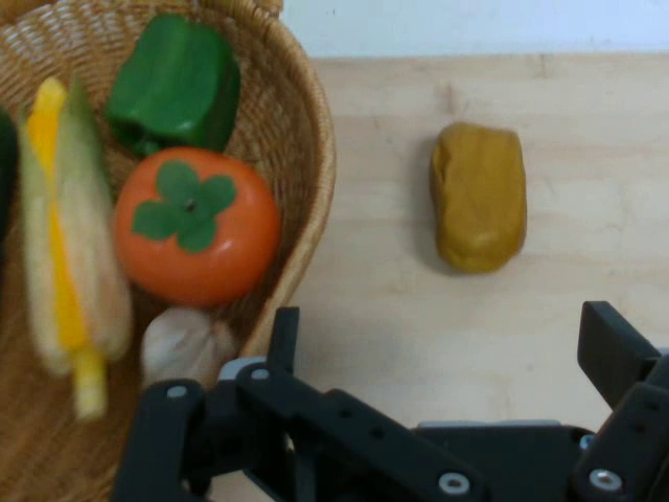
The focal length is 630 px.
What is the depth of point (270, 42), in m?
0.365
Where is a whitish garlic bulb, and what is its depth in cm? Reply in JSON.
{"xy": [184, 344], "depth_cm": 32.7}
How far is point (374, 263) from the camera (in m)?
0.392
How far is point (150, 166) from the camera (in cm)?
33.8
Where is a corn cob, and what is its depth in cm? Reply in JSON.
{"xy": [77, 287], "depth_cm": 33.7}
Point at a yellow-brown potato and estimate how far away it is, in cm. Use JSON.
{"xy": [477, 169], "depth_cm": 35.8}
